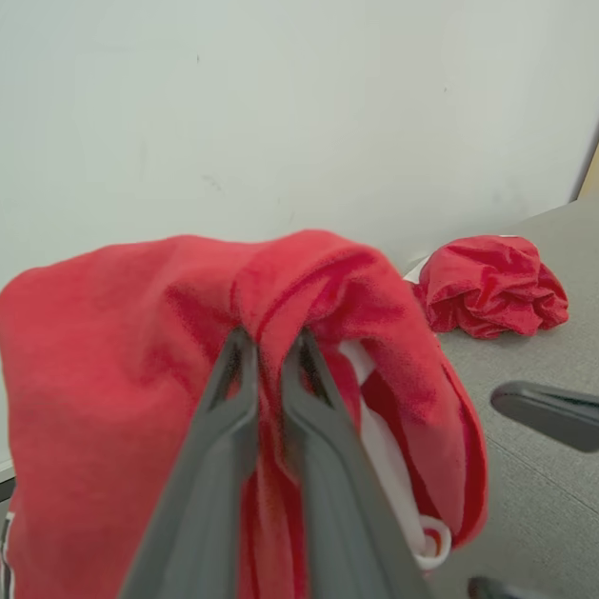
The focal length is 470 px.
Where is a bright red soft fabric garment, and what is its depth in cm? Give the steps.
Position in the image: (489, 291)
Endpoints: (484, 235), (494, 337)
Size in the image = sqrt((494 - 484)**2 + (337 - 235)**2) = 102 px
Physical size ~ 11.0 cm
Depth = focal length * physical size / size in the image = 470 * 11.0 / 102 = 50.7 cm
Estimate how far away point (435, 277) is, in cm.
50.7
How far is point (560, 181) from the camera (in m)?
1.444
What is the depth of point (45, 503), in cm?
11.6
